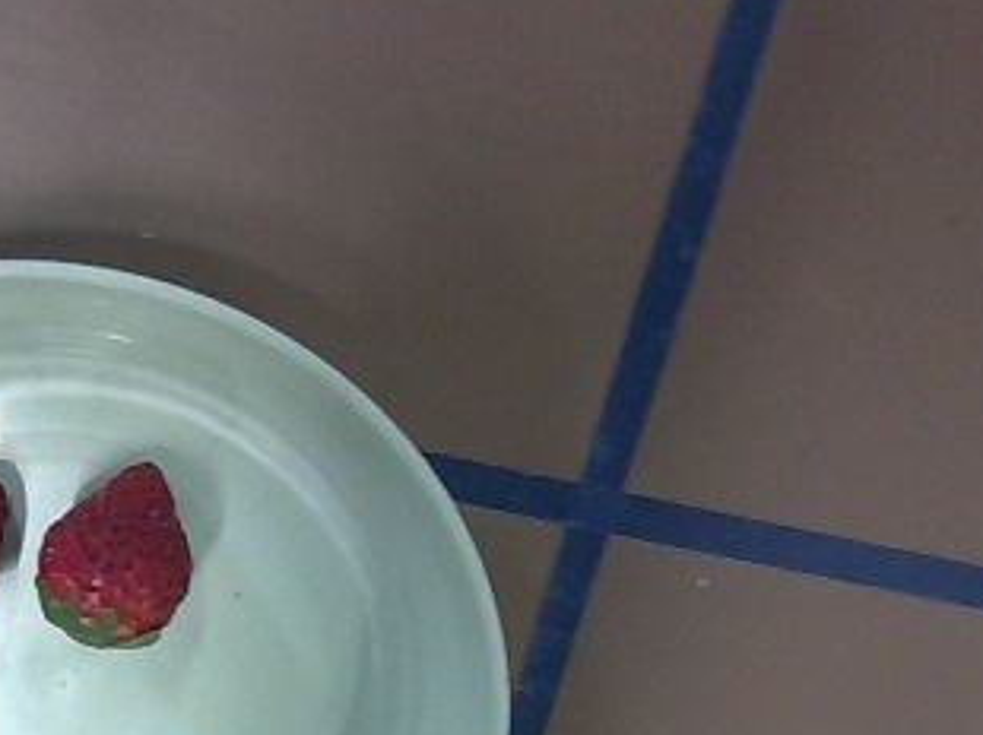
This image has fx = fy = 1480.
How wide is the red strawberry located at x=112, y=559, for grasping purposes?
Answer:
roughly 3.2 centimeters
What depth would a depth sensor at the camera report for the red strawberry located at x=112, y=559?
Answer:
roughly 29.7 centimeters
